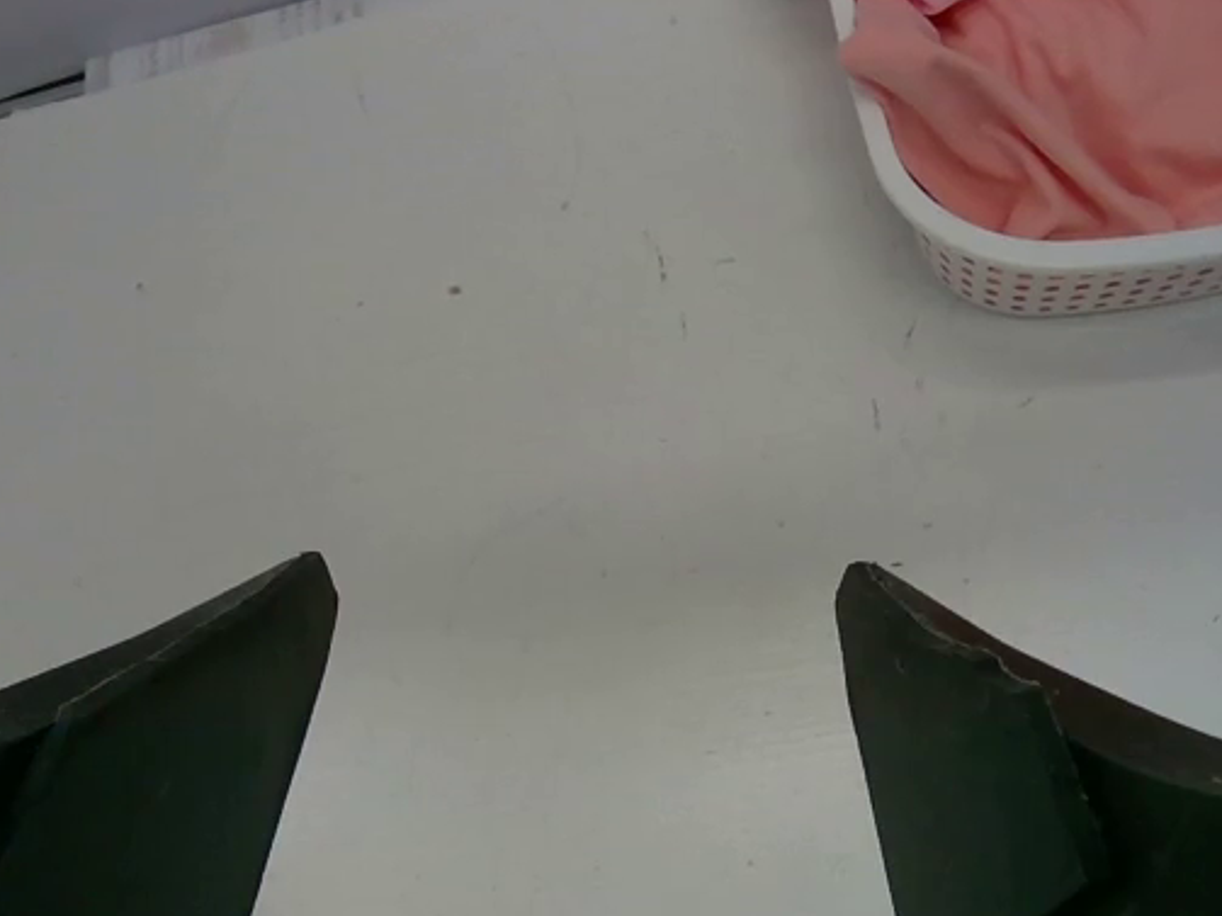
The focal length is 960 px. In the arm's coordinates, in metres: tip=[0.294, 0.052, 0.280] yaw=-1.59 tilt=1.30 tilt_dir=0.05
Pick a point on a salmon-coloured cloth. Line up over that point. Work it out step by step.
Salmon-coloured cloth: pixel (1133, 88)
Spot straight below the gripper: (775, 768)
Gap right in the picture ≈ 0.162 m
Gap up in the picture ≈ 0.239 m
Picture right, in the arm's axes = (cos(yaw), sin(yaw)) = (cos(-1.59), sin(-1.59)) = (-0.019, -1.000)
Picture up, in the arm's axes = (-sin(yaw), cos(yaw)) = (1.000, -0.019)
Move = gap right × picture right + gap up × picture up = 0.162 × (-0.019, -1.000) + 0.239 × (1.000, -0.019) = (0.236, -0.167) m
Goal = tip + move = (0.294, 0.052) + (0.236, -0.167) = (0.530, -0.115) m
Distance to move = √(0.236² + (-0.167)²) = 0.289 m
Lined up before the move (within 0.02 m)? 0.289 ≥ 0.02, so no
